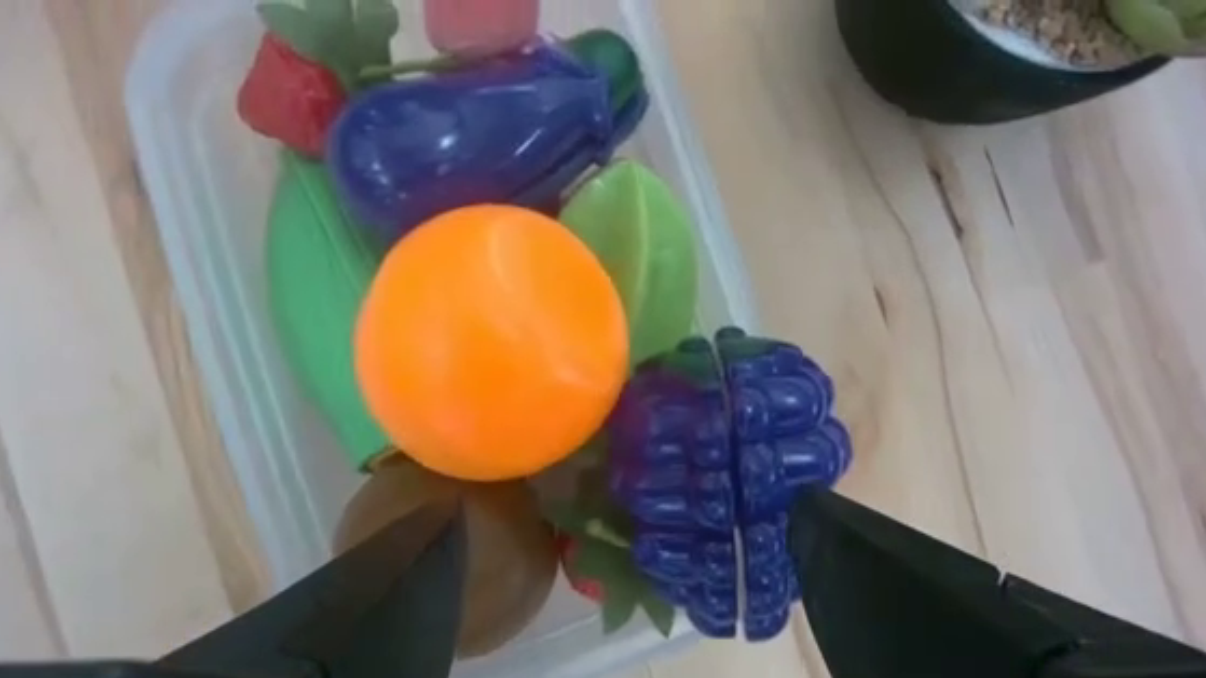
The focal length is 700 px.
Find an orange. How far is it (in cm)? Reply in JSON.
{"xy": [490, 340], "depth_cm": 11.8}
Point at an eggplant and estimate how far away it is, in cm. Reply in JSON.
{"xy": [477, 134], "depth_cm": 13.8}
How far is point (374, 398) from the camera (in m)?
0.130
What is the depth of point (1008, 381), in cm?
23.6
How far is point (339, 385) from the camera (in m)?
0.159
